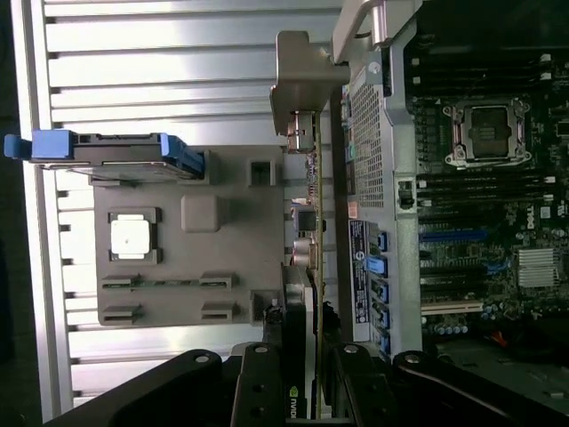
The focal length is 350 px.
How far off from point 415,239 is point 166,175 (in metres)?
0.23

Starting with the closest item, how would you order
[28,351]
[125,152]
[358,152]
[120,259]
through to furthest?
[125,152] → [358,152] → [120,259] → [28,351]

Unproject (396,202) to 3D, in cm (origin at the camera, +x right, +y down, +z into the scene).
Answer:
(8.0, -1.1, 24.9)

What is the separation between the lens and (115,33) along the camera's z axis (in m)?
0.40

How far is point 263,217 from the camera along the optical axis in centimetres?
41.0

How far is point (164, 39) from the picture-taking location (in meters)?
0.41

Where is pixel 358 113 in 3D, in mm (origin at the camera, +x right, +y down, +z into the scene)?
(72, -100, 336)

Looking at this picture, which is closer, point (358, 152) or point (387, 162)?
point (387, 162)

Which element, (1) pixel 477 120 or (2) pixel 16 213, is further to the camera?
(2) pixel 16 213

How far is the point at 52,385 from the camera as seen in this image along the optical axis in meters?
0.41

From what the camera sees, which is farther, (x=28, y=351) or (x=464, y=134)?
(x=28, y=351)

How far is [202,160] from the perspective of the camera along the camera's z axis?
0.36 metres

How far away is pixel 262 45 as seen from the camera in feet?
1.34

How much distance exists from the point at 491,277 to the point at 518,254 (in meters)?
0.04

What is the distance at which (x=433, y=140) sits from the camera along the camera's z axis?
39.6 cm

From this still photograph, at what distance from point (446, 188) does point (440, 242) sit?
6.3cm

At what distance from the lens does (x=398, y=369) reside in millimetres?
98

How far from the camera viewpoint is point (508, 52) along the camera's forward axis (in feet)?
1.28

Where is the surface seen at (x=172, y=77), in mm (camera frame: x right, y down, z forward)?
(-130, -164, 407)

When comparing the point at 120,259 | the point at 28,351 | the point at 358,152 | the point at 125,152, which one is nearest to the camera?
the point at 125,152

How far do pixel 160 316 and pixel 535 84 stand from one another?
20.02 inches

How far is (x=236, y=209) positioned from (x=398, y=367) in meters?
0.33

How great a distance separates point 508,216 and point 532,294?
96mm
